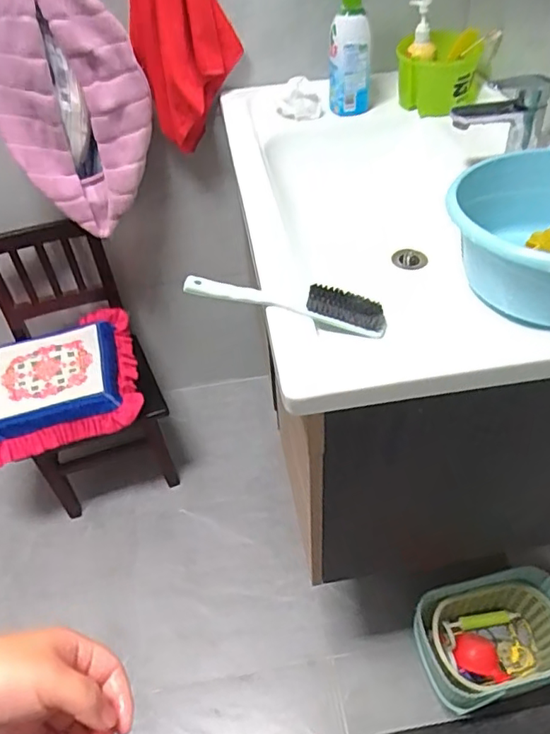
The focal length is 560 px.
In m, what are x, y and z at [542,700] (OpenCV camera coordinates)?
(0.491, 0.611, 1.026)

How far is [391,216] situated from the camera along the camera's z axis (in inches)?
38.58

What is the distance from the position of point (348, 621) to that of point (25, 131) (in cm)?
115.1

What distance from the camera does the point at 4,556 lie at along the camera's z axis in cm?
133.8

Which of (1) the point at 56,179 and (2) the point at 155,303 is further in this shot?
(2) the point at 155,303

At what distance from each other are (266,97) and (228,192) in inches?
8.43

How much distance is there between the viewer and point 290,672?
111.1cm

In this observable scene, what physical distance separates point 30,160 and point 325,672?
114.1 centimetres

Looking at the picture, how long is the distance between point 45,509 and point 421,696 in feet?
3.098

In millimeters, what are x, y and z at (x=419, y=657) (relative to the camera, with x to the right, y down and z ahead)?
(284, 570, 1097)

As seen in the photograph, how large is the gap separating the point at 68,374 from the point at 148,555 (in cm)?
47.1

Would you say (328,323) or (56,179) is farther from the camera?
(56,179)

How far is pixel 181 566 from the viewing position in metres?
1.301

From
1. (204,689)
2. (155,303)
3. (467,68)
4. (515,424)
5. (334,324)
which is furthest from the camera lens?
(155,303)

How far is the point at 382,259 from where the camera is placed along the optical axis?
960 mm

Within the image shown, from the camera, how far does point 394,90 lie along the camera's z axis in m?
1.139

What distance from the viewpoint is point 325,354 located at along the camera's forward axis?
98.1cm

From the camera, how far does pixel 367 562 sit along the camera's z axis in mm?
874

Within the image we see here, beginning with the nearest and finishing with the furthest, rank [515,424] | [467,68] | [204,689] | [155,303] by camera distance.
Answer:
[515,424] → [467,68] → [204,689] → [155,303]

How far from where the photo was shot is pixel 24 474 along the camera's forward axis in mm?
1424

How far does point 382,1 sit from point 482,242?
71.1cm

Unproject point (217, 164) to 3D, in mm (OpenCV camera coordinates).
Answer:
(-120, -423, 1169)

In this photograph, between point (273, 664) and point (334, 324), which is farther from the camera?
point (273, 664)
